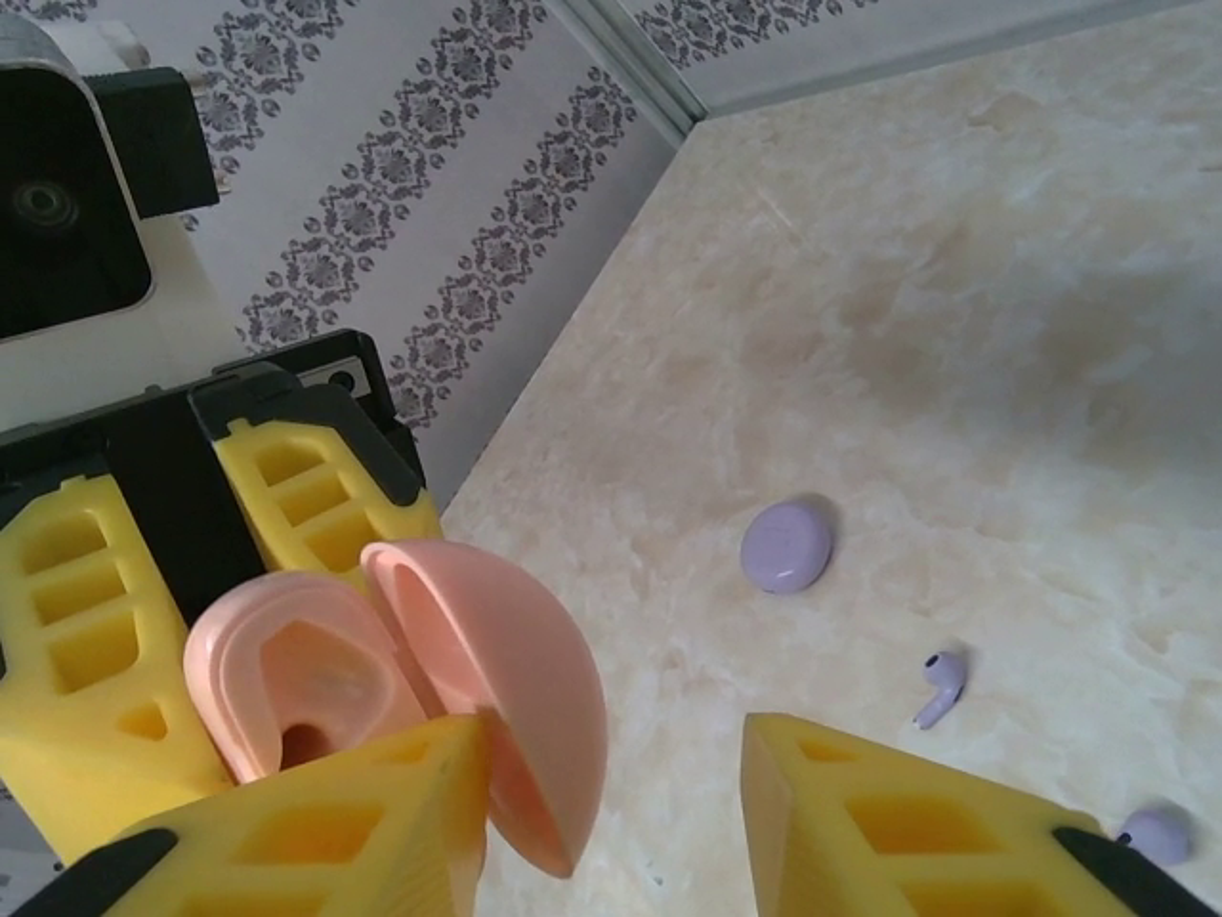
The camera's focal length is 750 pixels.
Q1. Teleop here, how wide is the round lilac case near x=787, y=543 so I can set the jaws?
A1. 4.7 cm

Q2. Not the pixel distance, the real one: how far is the round lilac case near x=787, y=543 from the pale pink charging case near x=308, y=669?
A2. 31.8 cm

